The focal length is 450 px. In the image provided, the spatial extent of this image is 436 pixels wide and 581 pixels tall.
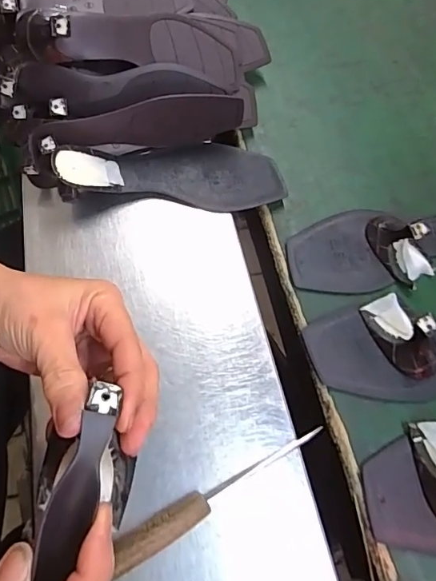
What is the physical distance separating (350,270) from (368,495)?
0.17m

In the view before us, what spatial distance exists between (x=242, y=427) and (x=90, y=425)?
0.587 ft

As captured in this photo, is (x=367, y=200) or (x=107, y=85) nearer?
(x=107, y=85)

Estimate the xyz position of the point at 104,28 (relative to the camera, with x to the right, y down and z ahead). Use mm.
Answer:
(-104, -242, 359)

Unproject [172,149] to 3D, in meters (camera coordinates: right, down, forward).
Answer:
(-0.048, -0.149, 0.442)

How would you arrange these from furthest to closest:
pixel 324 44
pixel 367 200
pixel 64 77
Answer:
1. pixel 324 44
2. pixel 367 200
3. pixel 64 77

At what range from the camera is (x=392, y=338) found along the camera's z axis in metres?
0.43

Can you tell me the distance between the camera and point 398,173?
0.50 meters

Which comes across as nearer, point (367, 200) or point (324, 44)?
point (367, 200)

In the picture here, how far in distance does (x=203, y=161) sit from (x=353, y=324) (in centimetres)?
20.3

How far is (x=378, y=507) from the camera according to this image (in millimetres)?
403

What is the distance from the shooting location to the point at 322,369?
42.7 centimetres

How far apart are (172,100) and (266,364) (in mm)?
240

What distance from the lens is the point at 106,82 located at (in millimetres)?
386

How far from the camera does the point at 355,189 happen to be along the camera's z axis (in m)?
0.48

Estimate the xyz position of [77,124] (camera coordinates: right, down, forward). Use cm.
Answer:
(-13.0, -15.3, 37.5)

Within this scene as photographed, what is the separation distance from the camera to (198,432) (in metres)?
0.38

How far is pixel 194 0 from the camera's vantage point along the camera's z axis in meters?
0.46

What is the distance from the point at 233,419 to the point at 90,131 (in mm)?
271

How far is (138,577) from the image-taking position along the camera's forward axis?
35.6 cm

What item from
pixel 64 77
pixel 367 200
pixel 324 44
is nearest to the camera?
pixel 64 77

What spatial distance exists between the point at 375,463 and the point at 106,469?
23.9 centimetres

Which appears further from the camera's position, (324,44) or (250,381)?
(324,44)
